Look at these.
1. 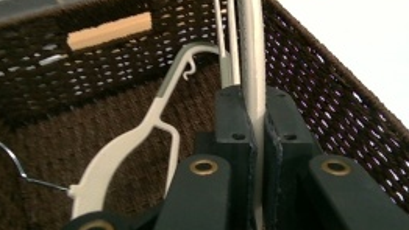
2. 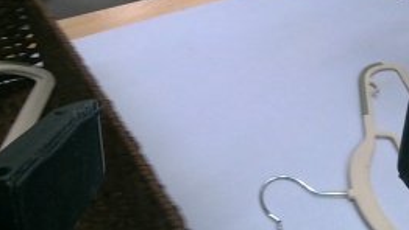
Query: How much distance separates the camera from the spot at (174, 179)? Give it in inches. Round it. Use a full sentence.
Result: The photo places the spot at (174, 179) at a depth of 12 inches.
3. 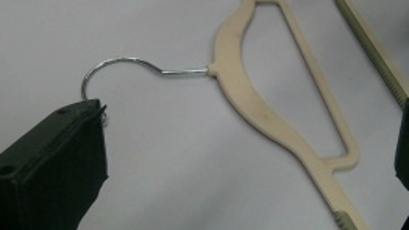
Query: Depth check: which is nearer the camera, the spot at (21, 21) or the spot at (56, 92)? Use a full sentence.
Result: Weighing the spot at (21, 21) against the spot at (56, 92) for camera distance, the nearer is the spot at (56, 92).
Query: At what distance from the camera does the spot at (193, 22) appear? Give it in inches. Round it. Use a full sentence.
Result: As far as I can tell, the spot at (193, 22) is 10 inches from the camera.
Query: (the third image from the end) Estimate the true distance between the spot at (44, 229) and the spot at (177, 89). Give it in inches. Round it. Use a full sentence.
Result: The spot at (44, 229) and the spot at (177, 89) are 7 inches apart.
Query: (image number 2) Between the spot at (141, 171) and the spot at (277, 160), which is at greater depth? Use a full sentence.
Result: Of the two, the spot at (141, 171) and the spot at (277, 160), the farther is the spot at (277, 160).
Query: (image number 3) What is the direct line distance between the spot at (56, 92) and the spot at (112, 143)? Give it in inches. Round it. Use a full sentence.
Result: The spot at (56, 92) and the spot at (112, 143) sit about 2 inches from each other.
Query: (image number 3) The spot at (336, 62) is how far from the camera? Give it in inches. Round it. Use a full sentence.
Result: The z-distance from the camera to the spot at (336, 62) is 9 inches.
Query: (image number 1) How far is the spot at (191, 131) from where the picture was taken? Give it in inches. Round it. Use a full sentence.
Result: From where the picture was taken, the spot at (191, 131) is about 14 inches away.
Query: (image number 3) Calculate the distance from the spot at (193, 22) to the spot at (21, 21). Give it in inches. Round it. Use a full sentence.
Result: The spot at (193, 22) and the spot at (21, 21) are 5 inches apart.
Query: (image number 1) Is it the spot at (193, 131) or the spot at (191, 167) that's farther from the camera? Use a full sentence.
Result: Comparing how far the spot at (193, 131) and the spot at (191, 167) are from the camera, the farther is the spot at (193, 131).
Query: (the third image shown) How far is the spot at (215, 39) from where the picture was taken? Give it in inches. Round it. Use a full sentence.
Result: The estimated depth of the spot at (215, 39) from the camera is 9 inches.
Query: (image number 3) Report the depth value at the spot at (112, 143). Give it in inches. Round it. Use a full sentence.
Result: The spot at (112, 143) sits 7 inches from the camera.
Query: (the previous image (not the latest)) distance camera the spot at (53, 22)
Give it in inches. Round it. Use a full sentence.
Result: As far as I can tell, the spot at (53, 22) is 10 inches from the camera.
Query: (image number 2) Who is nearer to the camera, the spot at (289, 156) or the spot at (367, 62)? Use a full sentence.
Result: From the camera's viewpoint, the closer of the spot at (289, 156) and the spot at (367, 62) is the spot at (289, 156).
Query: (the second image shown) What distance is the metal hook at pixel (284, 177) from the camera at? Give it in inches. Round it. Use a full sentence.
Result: Measured from the camera, the metal hook at pixel (284, 177) is 12 inches away.
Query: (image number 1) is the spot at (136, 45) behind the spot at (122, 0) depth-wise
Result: yes
